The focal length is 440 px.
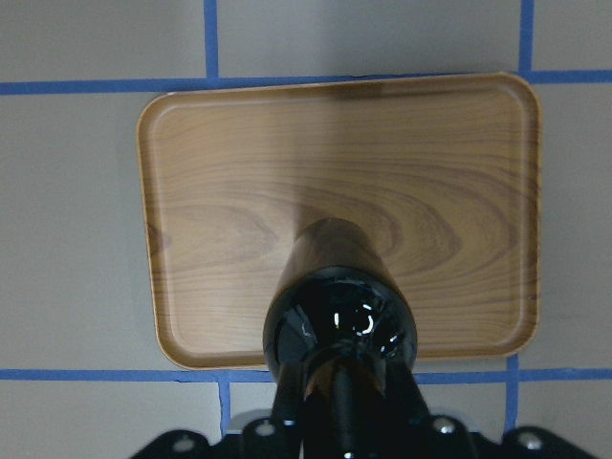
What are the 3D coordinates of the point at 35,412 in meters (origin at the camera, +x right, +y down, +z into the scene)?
(-0.241, 0.162, 0.387)

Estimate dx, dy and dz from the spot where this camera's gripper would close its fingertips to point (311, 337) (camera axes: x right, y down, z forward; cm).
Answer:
(-1.1, -1.5, 1.6)

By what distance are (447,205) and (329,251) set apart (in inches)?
6.20

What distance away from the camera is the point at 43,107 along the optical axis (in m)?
0.354

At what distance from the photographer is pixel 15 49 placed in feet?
1.144

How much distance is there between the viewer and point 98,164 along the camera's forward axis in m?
0.358

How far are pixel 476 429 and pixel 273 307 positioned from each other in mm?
279

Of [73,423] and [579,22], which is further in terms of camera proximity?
[73,423]

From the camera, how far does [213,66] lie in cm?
34.6

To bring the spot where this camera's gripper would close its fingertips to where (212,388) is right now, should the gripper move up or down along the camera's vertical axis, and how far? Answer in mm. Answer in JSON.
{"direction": "down", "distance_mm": 79}

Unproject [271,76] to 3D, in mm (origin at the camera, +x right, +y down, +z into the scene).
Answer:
(-31, -120, 346)

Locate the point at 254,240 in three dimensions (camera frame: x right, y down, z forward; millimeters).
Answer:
(-45, 10, 361)

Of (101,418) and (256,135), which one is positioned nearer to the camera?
(256,135)

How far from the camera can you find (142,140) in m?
0.349

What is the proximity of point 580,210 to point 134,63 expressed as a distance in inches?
14.71

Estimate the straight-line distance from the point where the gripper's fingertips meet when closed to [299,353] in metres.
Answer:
0.025

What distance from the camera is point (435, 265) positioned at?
1.178 feet

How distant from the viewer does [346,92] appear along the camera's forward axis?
344 mm

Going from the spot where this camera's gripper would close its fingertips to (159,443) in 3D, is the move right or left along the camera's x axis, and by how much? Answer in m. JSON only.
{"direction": "left", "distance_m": 0.049}

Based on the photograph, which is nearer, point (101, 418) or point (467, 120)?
point (467, 120)

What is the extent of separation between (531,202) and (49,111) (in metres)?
0.392

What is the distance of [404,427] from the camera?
12.4 centimetres

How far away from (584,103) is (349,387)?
0.323 metres

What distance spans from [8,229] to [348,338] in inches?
13.09

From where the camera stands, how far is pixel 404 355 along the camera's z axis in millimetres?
188
